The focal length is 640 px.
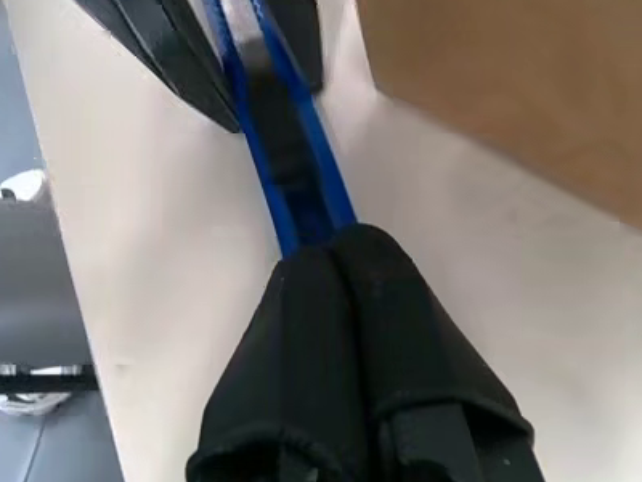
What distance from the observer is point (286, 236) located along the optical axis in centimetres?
11.7

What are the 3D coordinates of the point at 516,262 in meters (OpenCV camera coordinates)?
(0.034, 0.004, 0.111)

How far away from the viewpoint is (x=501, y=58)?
0.087 meters

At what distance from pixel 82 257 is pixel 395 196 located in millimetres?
65

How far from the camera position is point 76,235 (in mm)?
131

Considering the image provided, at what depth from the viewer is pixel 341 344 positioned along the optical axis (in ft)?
0.223

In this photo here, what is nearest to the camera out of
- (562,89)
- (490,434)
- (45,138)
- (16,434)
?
(490,434)

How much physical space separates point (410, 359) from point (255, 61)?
8.8 cm

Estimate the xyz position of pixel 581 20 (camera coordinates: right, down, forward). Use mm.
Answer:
(29, -25, 70)

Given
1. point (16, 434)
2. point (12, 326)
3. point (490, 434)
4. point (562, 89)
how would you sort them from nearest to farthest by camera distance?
point (490, 434), point (562, 89), point (12, 326), point (16, 434)

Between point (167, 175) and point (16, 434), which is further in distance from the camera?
point (16, 434)

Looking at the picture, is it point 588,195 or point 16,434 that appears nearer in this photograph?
point 588,195

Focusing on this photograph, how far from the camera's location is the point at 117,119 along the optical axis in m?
0.139

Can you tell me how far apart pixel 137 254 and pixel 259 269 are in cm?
2.7

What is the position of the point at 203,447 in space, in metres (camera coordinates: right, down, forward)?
(-0.011, 0.019, 0.060)

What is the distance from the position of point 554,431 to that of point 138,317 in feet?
0.253

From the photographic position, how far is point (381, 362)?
6.6cm

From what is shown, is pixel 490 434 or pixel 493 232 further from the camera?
pixel 493 232

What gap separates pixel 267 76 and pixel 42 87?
2.25 inches

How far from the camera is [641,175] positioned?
0.299ft

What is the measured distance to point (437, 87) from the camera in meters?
0.108

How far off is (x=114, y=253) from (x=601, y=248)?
9.2 cm

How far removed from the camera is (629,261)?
0.107 m
